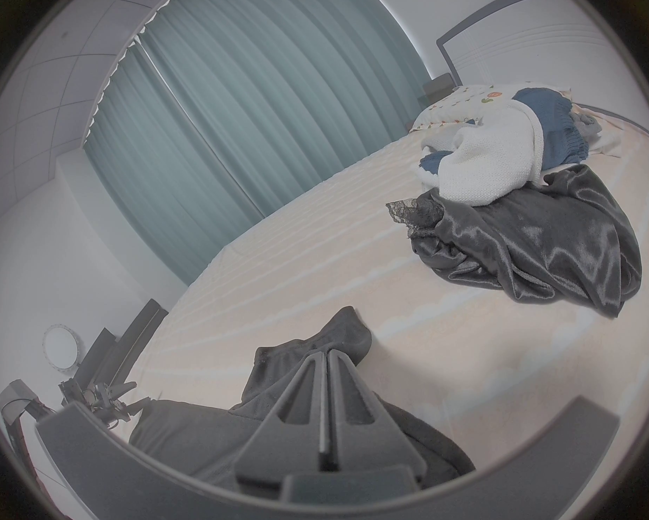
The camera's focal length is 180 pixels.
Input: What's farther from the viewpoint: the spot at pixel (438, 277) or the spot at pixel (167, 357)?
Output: The spot at pixel (167, 357).
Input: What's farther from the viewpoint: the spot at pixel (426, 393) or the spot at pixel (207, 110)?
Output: The spot at pixel (207, 110).
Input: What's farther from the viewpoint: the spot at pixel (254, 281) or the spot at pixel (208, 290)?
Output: The spot at pixel (208, 290).
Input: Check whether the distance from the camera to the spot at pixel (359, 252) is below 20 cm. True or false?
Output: False.
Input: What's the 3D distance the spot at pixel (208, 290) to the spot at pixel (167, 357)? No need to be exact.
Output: 30 cm.
